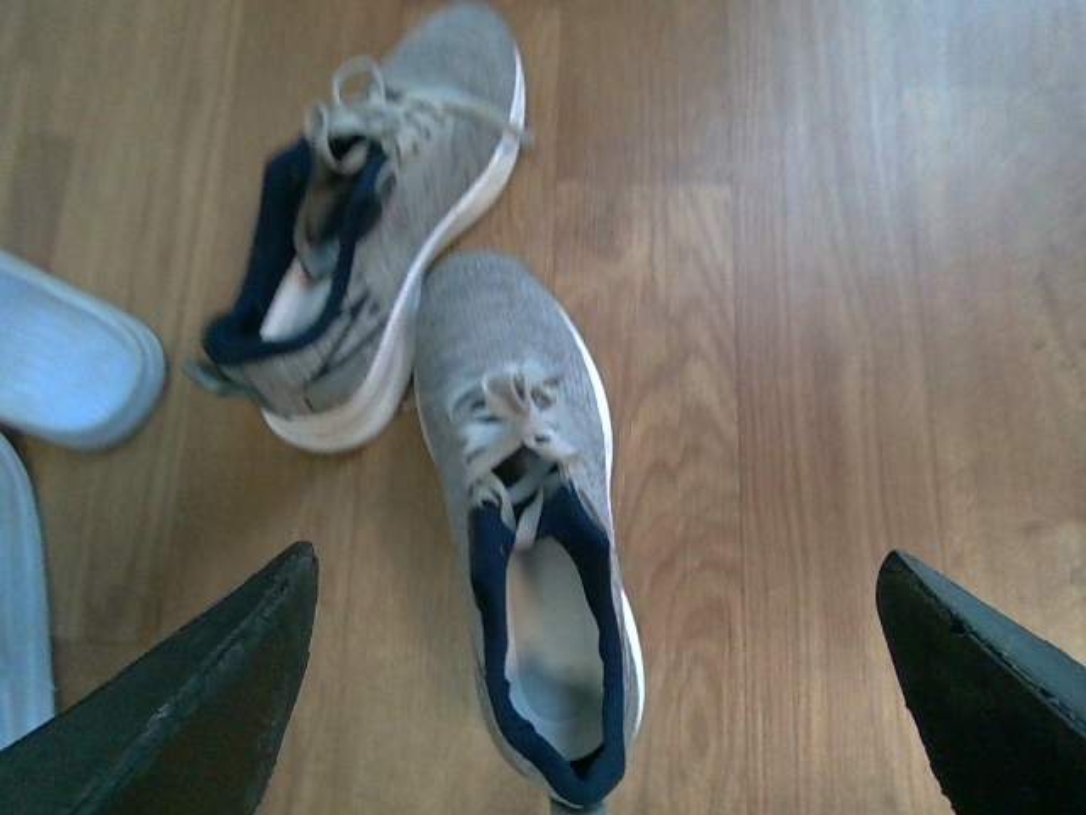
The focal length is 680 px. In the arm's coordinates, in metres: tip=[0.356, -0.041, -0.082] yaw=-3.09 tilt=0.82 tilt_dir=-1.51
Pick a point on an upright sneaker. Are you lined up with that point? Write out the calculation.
Upright sneaker: pixel (526, 510)
Going straight down, the gripper lands at: (564, 599)
Gap right in the image ≈ -0.016 m
Gap up in the image ≈ 0.034 m
Image right, in the arm's axes = (cos(yaw), sin(yaw)) = (cos(-3.09), sin(-3.09)) = (-0.999, -0.052)
Image up, in the arm's axes = (-sin(yaw), cos(yaw)) = (0.052, -0.999)
Move = gap right * image right + gap up * image up = -0.016 * (-0.999, -0.052) + 0.034 * (0.052, -0.999) = (0.018, -0.033) m
Target = tip + move = (0.356, -0.041) + (0.018, -0.033) = (0.374, -0.074) m
Length of the move = sqrt(0.018^2 + (-0.033)^2) = 0.038 m
Lined up (within 0.02 m)? 0.038 >= 0.02, so no
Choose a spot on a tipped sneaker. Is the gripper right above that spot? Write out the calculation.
Tipped sneaker: pixel (382, 238)
Going straight down, the gripper lands at: (564, 599)
Gap right in the image ≈ -0.092 m
Gap up in the image ≈ 0.175 m
Image right, in the arm's axes = (cos(yaw), sin(yaw)) = (cos(-3.09), sin(-3.09)) = (-0.999, -0.052)
Image up, in the arm's axes = (-sin(yaw), cos(yaw)) = (0.052, -0.999)
Move = gap right * image right + gap up * image up = -0.092 * (-0.999, -0.052) + 0.175 * (0.052, -0.999) = (0.101, -0.170) m
Target = tip + move = (0.356, -0.041) + (0.101, -0.170) = (0.457, -0.211) m
Length of the move = sqrt(0.101^2 + (-0.170)^2) = 0.198 m
Lined up (within 0.02 m)? 0.198 >= 0.02, so no
